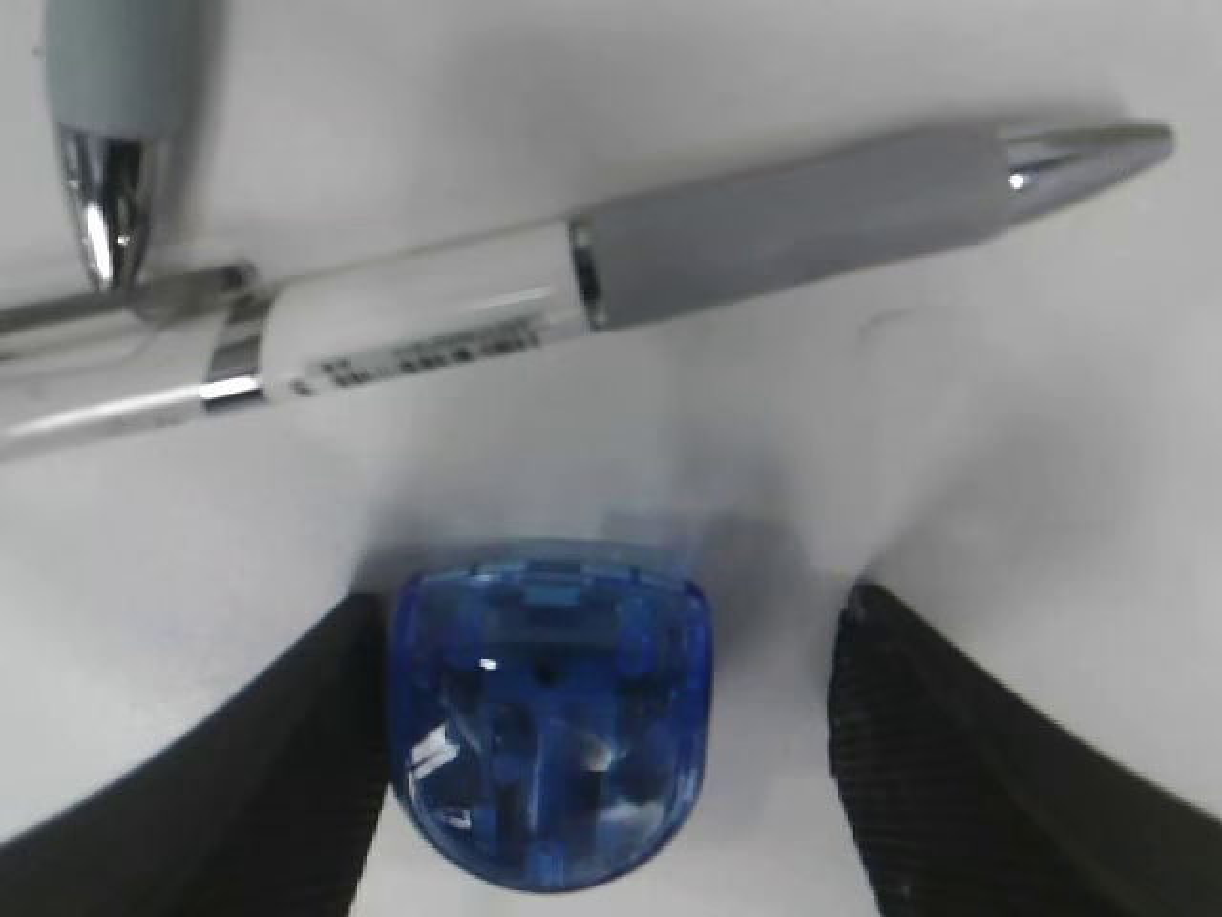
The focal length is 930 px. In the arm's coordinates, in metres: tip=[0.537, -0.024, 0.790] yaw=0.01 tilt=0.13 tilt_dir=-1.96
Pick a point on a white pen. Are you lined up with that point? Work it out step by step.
White pen: pixel (205, 344)
Where the gripper would land: (605, 619)
Gap right in the image ≈ -0.040 m
Gap up in the image ≈ 0.042 m
Image right, in the arm's axes = (cos(yaw), sin(yaw)) = (cos(0.01), sin(0.01)) = (1.000, 0.010)
Image up, in the arm's axes = (-sin(yaw), cos(yaw)) = (-0.010, 1.000)
Move = gap right × image right + gap up × image up = -0.040 × (1.000, 0.010) + 0.042 × (-0.010, 1.000) = (-0.040, 0.042) m
Target = tip + move = (0.537, -0.024) + (-0.040, 0.042) = (0.497, 0.018) m
Distance to move = √((-0.040)² + 0.042²) = 0.058 m
Lined up (within 0.02 m)? 0.058 ≥ 0.02, so no
